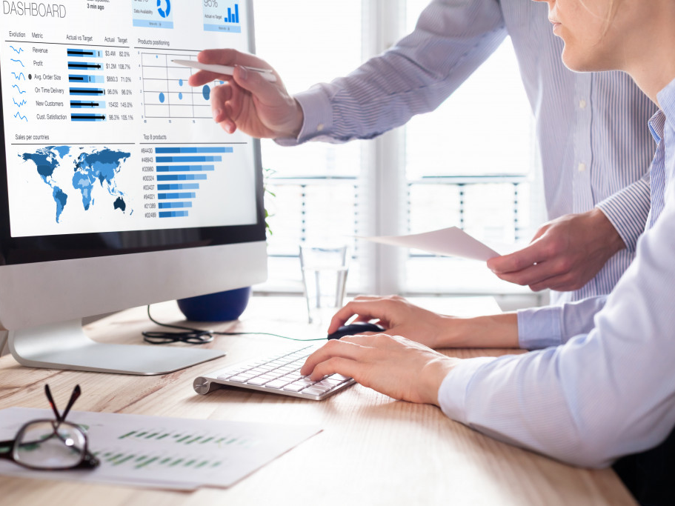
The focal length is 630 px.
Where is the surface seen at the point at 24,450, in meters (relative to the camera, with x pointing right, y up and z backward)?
(-0.28, -0.18, -0.55)

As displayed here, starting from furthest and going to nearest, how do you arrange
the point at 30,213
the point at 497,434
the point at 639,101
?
the point at 639,101, the point at 30,213, the point at 497,434

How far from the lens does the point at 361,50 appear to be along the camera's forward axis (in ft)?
9.82

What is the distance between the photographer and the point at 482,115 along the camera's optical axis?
2984mm

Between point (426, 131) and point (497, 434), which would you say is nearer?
point (497, 434)

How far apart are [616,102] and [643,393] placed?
3.17 ft

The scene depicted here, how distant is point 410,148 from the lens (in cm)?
306

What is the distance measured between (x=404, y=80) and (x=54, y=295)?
1.08m

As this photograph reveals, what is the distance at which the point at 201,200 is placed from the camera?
1148 mm

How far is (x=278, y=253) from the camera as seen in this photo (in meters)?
3.12

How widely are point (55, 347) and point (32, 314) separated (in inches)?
6.9

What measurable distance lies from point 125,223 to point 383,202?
6.96 feet

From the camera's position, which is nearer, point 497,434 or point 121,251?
point 497,434

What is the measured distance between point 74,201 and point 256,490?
618 mm

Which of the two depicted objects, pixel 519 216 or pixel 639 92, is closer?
pixel 639 92

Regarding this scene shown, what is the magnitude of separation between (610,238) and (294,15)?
2.27 metres

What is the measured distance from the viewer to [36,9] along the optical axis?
0.89 m

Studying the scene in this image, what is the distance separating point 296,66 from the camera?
301 centimetres

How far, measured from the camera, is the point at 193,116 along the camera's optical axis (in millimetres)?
1129

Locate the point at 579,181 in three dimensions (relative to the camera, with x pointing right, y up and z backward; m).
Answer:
(0.55, 0.16, -1.42)

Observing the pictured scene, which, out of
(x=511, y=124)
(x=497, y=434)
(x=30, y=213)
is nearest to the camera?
(x=497, y=434)

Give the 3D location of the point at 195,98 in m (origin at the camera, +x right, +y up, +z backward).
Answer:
(-0.26, 0.28, -1.14)

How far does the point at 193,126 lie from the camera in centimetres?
113
